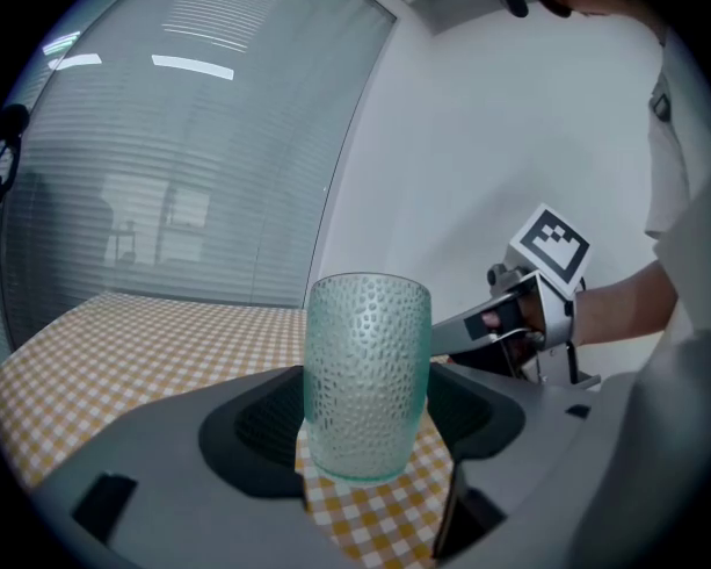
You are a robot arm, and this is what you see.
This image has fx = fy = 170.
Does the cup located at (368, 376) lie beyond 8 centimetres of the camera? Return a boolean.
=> false
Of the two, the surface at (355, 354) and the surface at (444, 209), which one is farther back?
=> surface at (444, 209)
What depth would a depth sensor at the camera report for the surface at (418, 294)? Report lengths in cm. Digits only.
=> 7.8
